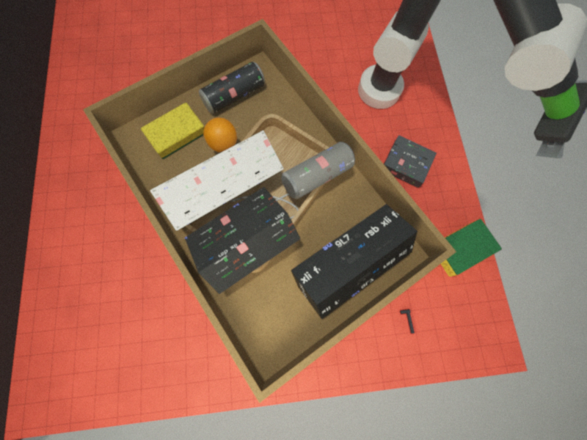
What's the range from the camera to the can seen at (x=318, y=170) (millimeters)?
Answer: 557 mm
does the camera sit more than 300 mm from the sponge seen at (x=469, y=247)
Answer: yes
Compute the depth of the box seen at (x=409, y=161) in camera coordinates. In millimeters, please.
Answer: 644 mm
Which of these is closer to the viewer: the point at (x=77, y=347) or the point at (x=274, y=53)?
Answer: the point at (x=77, y=347)
Is the point at (x=264, y=60) further back in the scene than the point at (x=81, y=282)?
Answer: yes
Quick one: depth of the point at (x=259, y=180) (millimeters)?
Answer: 558 mm
hey which is further back, the point at (x=581, y=319) or the point at (x=373, y=27)
Answer: the point at (x=581, y=319)
